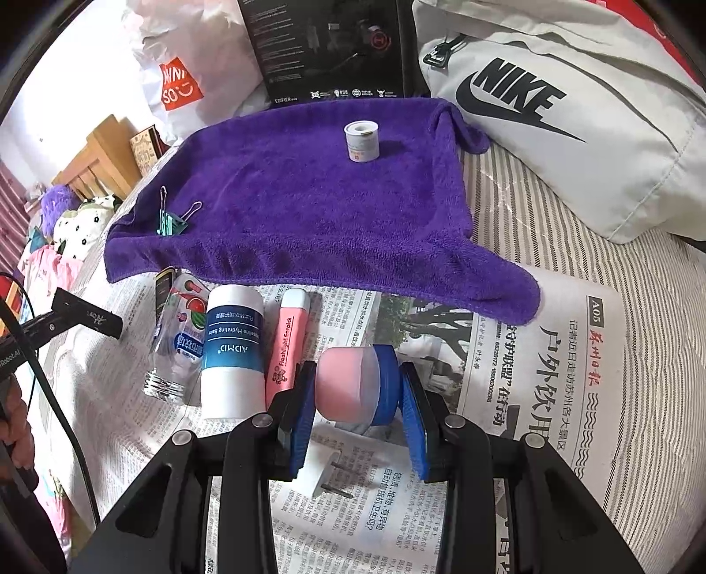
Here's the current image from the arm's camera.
[INFO] the white charger plug located at (x=324, y=473) vs the pink tube located at (x=289, y=340) nearer camera: the white charger plug
[INFO] lens-to-newspaper located at (x=551, y=375) distance: 12 cm
[INFO] extra depth of the surface at (x=433, y=144) over the surface at (x=329, y=266): 5 cm
[INFO] lens-to-blue lid located at (x=386, y=385) distance: 11 cm
[INFO] range to the surface at (x=166, y=339): 13 cm
